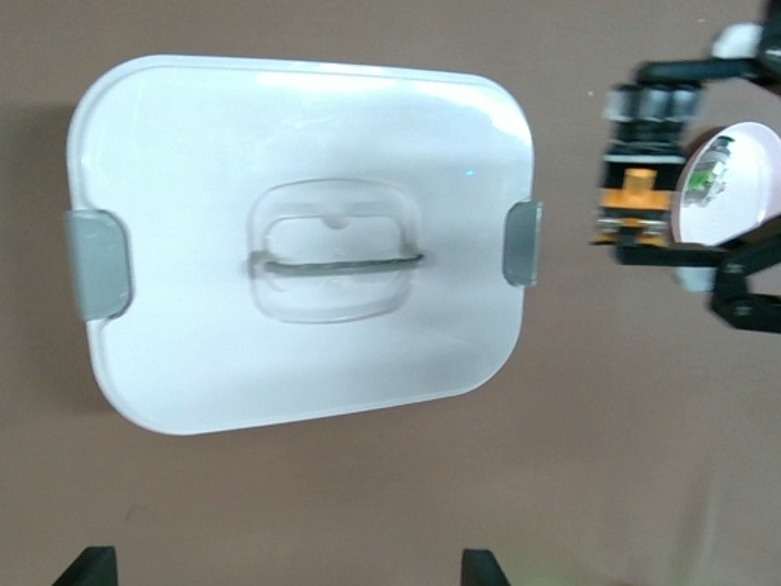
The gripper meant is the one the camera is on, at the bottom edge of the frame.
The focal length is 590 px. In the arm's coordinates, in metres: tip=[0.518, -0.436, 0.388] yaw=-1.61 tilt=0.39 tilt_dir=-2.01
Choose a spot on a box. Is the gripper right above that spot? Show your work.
Box: at (292, 143)
Spot straight below the gripper: (179, 377)
Error right in the picture ≈ 0.082 m
Error up in the picture ≈ 0.146 m
Picture right, in the arm's axes = (cos(yaw), sin(yaw)) = (cos(-1.61), sin(-1.61)) = (-0.039, -0.999)
Picture up, in the arm's axes = (-sin(yaw), cos(yaw)) = (0.999, -0.039)
Move = error right × picture right + error up × picture up = 0.082 × (-0.039, -0.999) + 0.146 × (0.999, -0.039) = (0.143, -0.088) m
New position = tip + move = (0.518, -0.436) + (0.143, -0.088) = (0.661, -0.524) m
Distance to move = √(0.143² + (-0.088)²) = 0.168 m
Lined up (within 0.02 m)? 0.168 ≥ 0.02, so no
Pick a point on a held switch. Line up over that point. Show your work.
Held switch: at (635, 190)
Spot straight below the gripper: (179, 377)
Error right in the picture ≈ 0.205 m
Error up in the picture ≈ 0.109 m
Picture right, in the arm's axes = (cos(yaw), sin(yaw)) = (cos(-1.61), sin(-1.61)) = (-0.039, -0.999)
Picture up, in the arm's axes = (-sin(yaw), cos(yaw)) = (0.999, -0.039)
Move = error right × picture right + error up × picture up = 0.205 × (-0.039, -0.999) + 0.109 × (0.999, -0.039) = (0.101, -0.209) m
New position = tip + move = (0.518, -0.436) + (0.101, -0.209) = (0.619, -0.645) m
Distance to move = √(0.101² + (-0.209)²) = 0.232 m
Lined up to begin with (within 0.02 m)? 0.232 ≥ 0.02, so no
